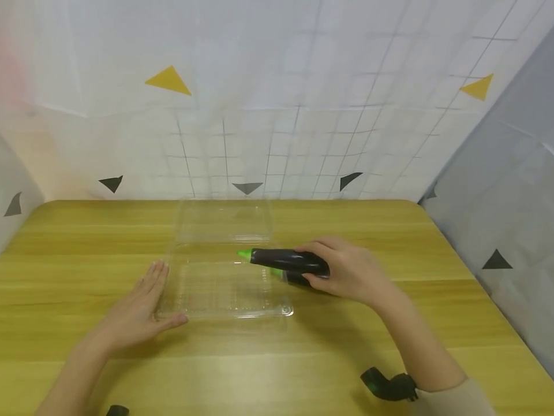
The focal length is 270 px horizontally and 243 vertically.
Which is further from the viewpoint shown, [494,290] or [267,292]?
[494,290]

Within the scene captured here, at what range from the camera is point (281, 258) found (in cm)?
45.0

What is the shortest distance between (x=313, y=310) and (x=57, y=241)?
1.849 feet

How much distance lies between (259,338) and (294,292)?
0.12 m

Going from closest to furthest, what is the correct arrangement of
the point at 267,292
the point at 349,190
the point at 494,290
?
1. the point at 267,292
2. the point at 494,290
3. the point at 349,190

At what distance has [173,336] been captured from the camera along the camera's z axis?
0.45 metres

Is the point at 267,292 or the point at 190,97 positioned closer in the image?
the point at 190,97

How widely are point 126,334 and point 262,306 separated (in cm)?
23.7

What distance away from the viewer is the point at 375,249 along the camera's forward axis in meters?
0.68

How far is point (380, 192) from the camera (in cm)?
77.0

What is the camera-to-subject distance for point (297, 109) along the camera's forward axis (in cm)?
53.7

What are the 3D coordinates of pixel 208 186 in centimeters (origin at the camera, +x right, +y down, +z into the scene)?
(-17.3, -6.1, 67.7)

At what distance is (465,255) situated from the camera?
680 millimetres

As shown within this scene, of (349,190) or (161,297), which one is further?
(349,190)

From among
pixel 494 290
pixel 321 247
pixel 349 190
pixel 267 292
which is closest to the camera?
pixel 321 247

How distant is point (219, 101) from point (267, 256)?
319 millimetres

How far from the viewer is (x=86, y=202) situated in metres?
0.66

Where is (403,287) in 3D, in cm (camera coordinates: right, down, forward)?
(26.4, 18.4, 60.7)

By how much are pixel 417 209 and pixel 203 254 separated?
59.6 centimetres

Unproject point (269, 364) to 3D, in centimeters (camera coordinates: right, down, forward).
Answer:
(-1.3, 27.9, 44.0)

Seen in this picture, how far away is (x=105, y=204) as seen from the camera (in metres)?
0.67

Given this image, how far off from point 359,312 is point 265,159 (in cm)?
39.8

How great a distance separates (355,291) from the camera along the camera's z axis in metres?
0.37
